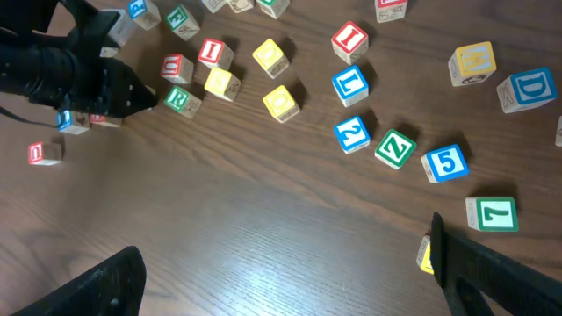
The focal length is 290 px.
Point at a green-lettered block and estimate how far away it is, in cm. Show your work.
Position in the image: (397, 146)
Edges: (381, 140), (408, 158)
Span in the image = sqrt((408 - 381)^2 + (158 - 140)^2) = 32 px
True span: about 3.0 cm
Depth = focal length * true span / span in the image = 290 * 3.0 / 32 = 27.2 cm
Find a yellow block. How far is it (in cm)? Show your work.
Position in the image: (475, 55)
Edges: (473, 45), (479, 73)
Span in the image = sqrt((479 - 473)^2 + (73 - 45)^2) = 29 px
True span: about 2.9 cm
Depth = focal length * true span / span in the image = 290 * 2.9 / 29 = 29.0 cm
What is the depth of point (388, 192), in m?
0.310
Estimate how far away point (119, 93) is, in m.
0.332
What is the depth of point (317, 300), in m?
0.320
